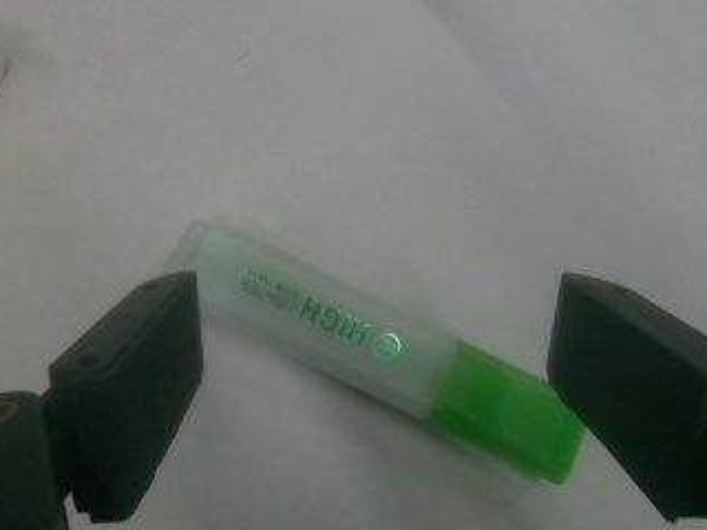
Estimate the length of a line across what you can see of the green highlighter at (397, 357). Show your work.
Physical size ≈ 12.4 cm
Edges: (176, 247), (576, 447)
Size in the image = √((576 − 176)² + (447 − 247)²) = 447 px
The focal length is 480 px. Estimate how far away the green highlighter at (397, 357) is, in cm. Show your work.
Distance = focal length × physical size ÷ size in the image = 480 × 12.4 ÷ 447 = 13.3 cm
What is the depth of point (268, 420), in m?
0.136
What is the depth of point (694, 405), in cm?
6.1
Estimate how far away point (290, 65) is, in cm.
16.1
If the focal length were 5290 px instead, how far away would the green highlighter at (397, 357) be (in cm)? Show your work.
Distance = focal length × physical size ÷ size in the image = 5290 × 12.4 ÷ 447 = 146.7 cm
